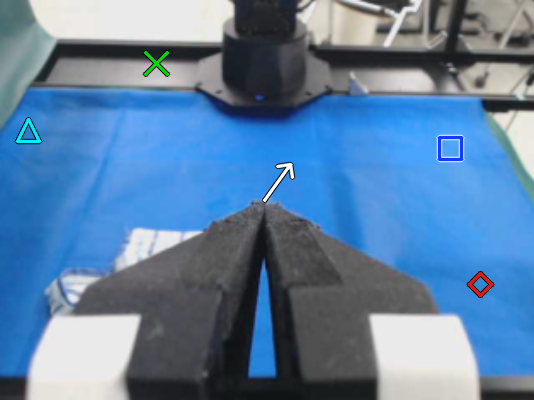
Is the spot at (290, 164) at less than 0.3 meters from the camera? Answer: no
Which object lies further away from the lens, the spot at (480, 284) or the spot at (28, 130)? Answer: spot at (28, 130)
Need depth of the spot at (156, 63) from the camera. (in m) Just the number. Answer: 0.896
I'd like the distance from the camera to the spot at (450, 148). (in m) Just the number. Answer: 0.685
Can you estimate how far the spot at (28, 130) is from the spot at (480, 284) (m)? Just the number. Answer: 0.707
